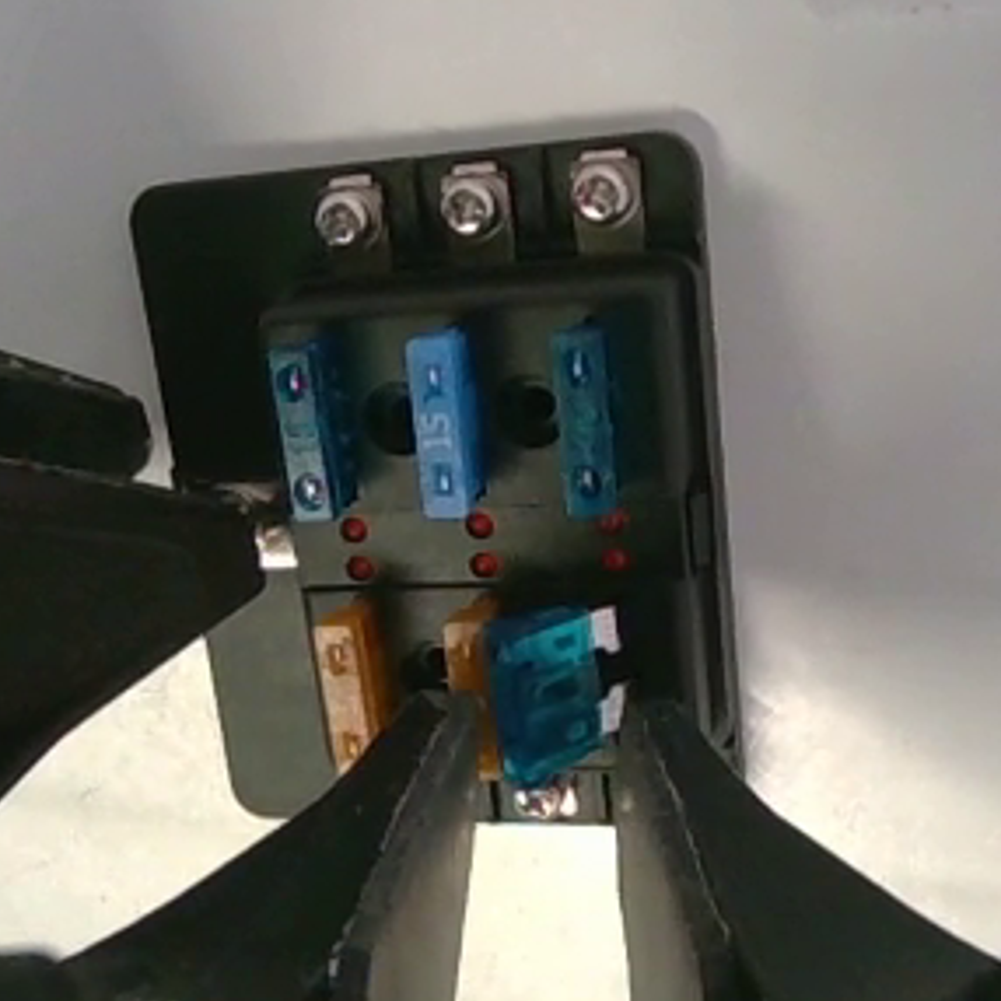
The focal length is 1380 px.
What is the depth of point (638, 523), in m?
0.148
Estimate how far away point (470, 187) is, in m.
0.155
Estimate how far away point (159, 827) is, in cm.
20.1
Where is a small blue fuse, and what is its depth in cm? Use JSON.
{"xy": [316, 442], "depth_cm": 15.0}
